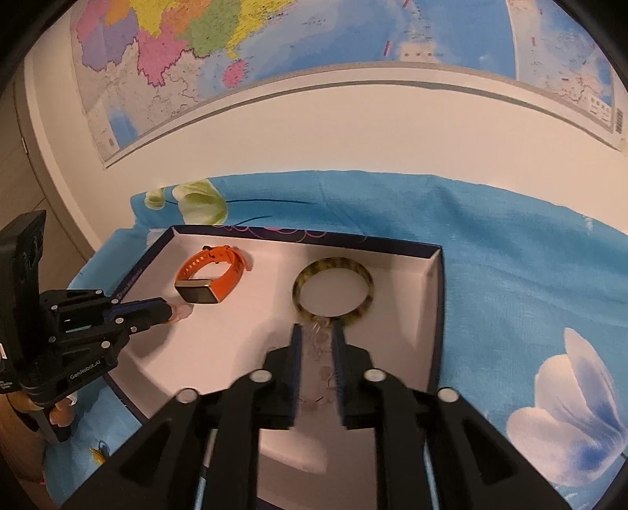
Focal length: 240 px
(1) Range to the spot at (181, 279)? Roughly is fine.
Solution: approximately 206 millimeters
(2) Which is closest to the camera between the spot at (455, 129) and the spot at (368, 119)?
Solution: the spot at (455, 129)
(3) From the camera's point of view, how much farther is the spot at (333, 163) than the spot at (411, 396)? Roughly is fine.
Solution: approximately 170 millimeters
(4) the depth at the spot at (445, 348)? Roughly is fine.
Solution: approximately 135 millimeters
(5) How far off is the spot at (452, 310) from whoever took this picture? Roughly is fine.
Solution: approximately 151 millimeters
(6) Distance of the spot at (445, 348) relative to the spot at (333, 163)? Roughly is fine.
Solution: approximately 202 millimeters
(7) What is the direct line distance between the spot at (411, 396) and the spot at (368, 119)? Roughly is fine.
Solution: approximately 218 millimeters
